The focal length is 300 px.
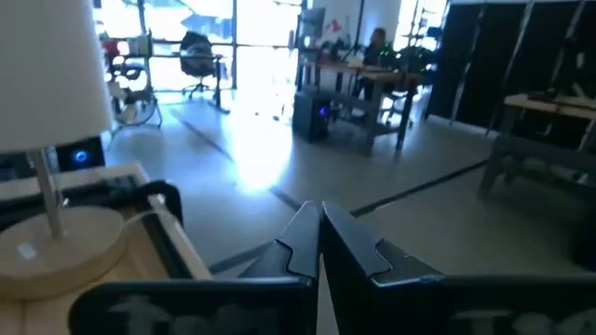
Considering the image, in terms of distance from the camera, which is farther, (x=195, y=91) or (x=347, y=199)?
(x=195, y=91)

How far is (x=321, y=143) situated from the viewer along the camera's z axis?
342.1 cm

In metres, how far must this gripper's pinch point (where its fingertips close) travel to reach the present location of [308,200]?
2.162

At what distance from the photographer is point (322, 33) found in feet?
12.085

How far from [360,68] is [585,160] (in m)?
1.959

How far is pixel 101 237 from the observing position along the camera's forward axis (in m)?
0.372

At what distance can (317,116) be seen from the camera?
338.1 centimetres

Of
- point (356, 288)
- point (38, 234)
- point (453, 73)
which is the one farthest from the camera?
point (453, 73)

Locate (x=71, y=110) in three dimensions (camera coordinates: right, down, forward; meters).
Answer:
(-0.212, -0.051, 0.282)

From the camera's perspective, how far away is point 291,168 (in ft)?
9.045

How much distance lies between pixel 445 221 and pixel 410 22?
3197 millimetres

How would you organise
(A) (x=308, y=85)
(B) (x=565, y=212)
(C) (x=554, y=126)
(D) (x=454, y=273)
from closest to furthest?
(D) (x=454, y=273) → (C) (x=554, y=126) → (B) (x=565, y=212) → (A) (x=308, y=85)

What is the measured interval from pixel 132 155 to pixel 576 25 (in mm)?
4973

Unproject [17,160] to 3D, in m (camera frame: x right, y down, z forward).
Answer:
(-1.129, -0.016, 1.209)

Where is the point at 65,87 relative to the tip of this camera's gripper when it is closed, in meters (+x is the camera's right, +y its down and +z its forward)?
(-0.222, -0.089, 0.165)

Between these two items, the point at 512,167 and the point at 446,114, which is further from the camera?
the point at 446,114

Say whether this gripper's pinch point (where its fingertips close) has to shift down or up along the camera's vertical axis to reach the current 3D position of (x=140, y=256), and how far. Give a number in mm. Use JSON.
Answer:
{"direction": "down", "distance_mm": 102}

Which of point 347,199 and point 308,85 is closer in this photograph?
point 347,199

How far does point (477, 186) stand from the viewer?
266.5cm

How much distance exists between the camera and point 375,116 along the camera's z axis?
10.166 ft

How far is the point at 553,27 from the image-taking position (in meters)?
3.548

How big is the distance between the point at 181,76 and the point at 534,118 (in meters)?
4.289

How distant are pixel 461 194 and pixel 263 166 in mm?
1717

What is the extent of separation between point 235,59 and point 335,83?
186.8 centimetres

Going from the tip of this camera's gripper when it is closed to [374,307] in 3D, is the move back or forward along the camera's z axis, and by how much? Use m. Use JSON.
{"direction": "back", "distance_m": 0.052}

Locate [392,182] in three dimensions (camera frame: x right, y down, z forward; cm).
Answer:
(83.7, 15.8, 263.5)

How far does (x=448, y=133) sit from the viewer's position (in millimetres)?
4185
